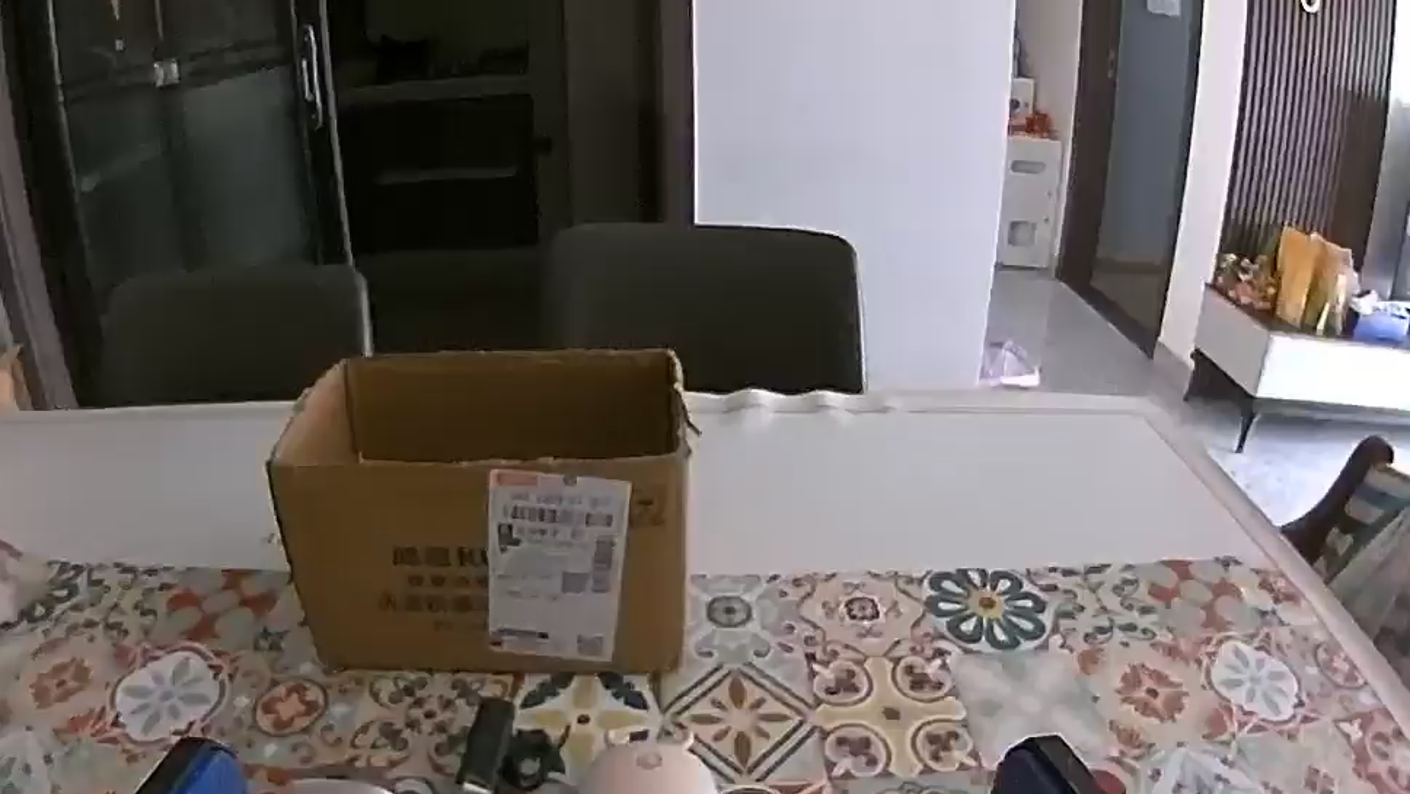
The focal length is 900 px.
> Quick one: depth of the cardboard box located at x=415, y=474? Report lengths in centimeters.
47.3 centimeters
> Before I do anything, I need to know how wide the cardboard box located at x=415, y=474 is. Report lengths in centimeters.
23.1 centimeters
